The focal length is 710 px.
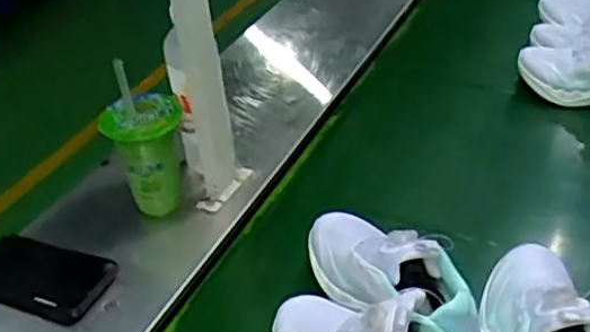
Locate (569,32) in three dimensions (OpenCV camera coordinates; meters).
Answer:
(0.418, -0.204, 1.075)

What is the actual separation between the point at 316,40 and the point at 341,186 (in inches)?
16.66

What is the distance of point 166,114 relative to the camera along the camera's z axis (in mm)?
817

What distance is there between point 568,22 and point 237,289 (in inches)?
26.15

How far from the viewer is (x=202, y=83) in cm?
82.3

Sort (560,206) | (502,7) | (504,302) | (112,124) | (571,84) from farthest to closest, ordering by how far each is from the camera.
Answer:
(502,7)
(571,84)
(560,206)
(112,124)
(504,302)

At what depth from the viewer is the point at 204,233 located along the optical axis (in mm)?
854

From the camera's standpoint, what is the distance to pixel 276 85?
1114 mm

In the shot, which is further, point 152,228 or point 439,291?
point 152,228

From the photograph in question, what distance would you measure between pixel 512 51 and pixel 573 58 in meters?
0.119

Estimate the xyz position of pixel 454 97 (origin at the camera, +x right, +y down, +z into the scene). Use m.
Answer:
(0.229, -0.098, 1.021)

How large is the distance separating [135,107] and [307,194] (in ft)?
0.794

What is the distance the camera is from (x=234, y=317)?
33.86 inches

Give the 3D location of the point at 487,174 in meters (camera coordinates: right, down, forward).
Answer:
(0.246, 0.011, 0.903)

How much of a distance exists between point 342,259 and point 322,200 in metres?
0.185

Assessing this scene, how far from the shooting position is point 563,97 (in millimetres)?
1001

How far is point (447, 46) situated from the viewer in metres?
1.153

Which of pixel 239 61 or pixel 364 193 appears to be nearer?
pixel 364 193

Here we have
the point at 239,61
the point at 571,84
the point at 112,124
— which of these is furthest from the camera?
the point at 239,61

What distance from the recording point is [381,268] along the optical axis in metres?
0.668

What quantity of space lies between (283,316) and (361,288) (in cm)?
8.1

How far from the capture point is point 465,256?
32.23 inches

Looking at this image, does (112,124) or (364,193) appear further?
(364,193)
